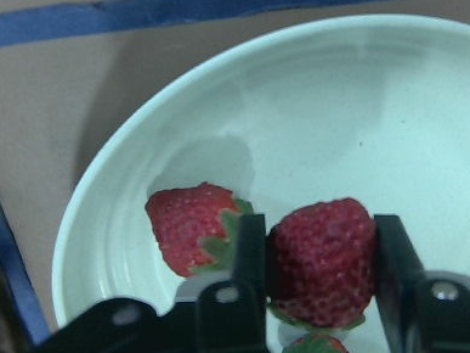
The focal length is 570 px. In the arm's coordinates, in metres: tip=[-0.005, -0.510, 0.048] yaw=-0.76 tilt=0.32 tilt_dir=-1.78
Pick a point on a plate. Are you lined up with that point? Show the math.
Plate: pixel (431, 119)
Where the gripper would land: (321, 246)
Gap right in the image ≈ 0.046 m
Gap up in the image ≈ 0.015 m
Image right, in the arm's axes = (cos(yaw), sin(yaw)) = (cos(-0.76), sin(-0.76)) = (0.725, -0.689)
Image up, in the arm's axes = (-sin(yaw), cos(yaw)) = (0.689, 0.725)
Move = gap right × image right + gap up × image up = 0.046 × (0.725, -0.689) + 0.015 × (0.689, 0.725) = (0.044, -0.021) m
New position = tip + move = (-0.005, -0.510) + (0.044, -0.021) = (0.039, -0.531) m
Length of the move = √(0.044² + (-0.021)²) = 0.049 m
Lined up (within 0.02 m)? 0.049 ≥ 0.02, so no
